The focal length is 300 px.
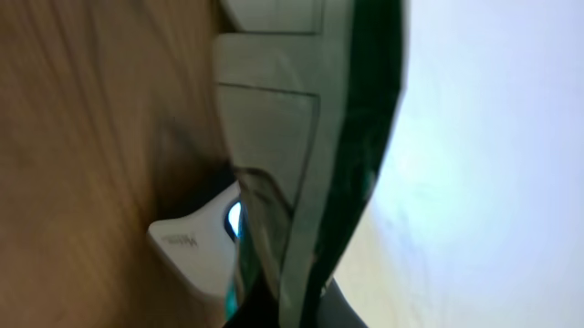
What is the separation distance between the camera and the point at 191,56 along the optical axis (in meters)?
0.270

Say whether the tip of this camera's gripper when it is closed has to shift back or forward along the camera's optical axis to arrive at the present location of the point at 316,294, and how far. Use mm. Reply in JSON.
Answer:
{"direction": "back", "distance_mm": 28}

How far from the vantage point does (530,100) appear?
0.203 m

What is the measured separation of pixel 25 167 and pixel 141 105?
8.5cm

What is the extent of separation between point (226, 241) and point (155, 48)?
16.7 centimetres

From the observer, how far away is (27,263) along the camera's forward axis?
172mm

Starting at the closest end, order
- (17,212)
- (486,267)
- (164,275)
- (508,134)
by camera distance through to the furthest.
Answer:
(17,212), (508,134), (164,275), (486,267)

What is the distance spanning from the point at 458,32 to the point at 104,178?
268mm

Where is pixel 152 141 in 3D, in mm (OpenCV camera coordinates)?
(-109, -17, 236)

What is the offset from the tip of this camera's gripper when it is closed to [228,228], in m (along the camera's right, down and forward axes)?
(-0.042, 0.011, 0.113)

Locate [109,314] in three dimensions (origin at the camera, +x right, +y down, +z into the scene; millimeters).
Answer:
(-126, 107, 205)

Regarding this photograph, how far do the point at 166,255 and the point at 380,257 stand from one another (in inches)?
8.39

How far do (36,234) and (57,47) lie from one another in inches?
4.64

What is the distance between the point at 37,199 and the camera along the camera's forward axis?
177 millimetres

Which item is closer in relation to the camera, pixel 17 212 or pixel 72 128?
pixel 17 212

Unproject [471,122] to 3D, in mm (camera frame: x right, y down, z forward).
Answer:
(138, -30, 223)

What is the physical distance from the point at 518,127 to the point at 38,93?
0.321 meters

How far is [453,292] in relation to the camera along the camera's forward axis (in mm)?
287

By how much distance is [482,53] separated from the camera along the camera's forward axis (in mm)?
203

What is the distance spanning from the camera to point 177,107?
0.841ft

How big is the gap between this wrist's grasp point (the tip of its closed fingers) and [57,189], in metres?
0.172

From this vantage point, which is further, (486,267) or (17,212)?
(486,267)

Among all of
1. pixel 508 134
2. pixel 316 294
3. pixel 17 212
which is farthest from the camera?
pixel 508 134

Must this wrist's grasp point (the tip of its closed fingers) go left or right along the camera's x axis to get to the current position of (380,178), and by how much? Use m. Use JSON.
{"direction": "right", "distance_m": 0.085}

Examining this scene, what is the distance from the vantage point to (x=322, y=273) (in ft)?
0.251

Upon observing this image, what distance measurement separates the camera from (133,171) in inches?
8.80

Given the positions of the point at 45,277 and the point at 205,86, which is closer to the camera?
the point at 45,277
